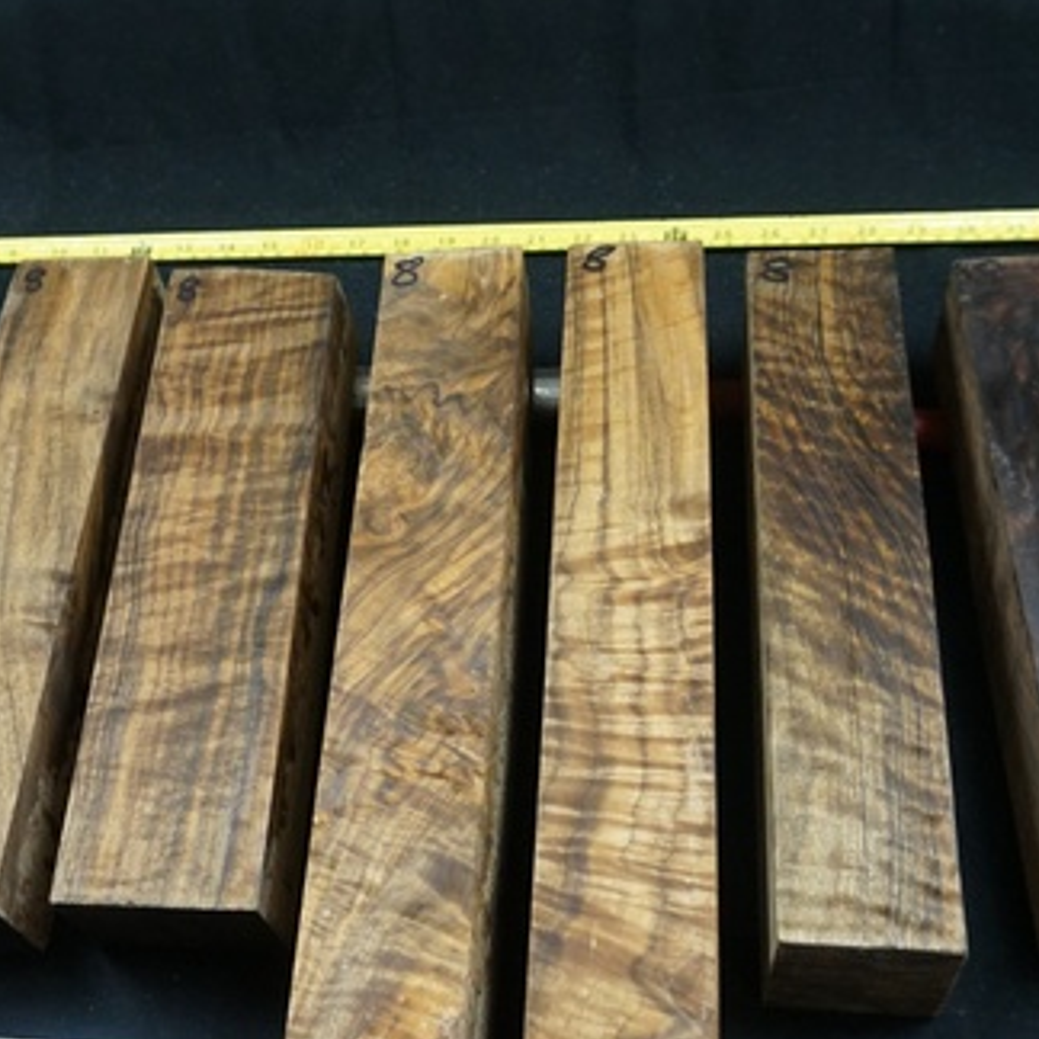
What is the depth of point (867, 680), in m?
0.62
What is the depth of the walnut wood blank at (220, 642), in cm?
69.7
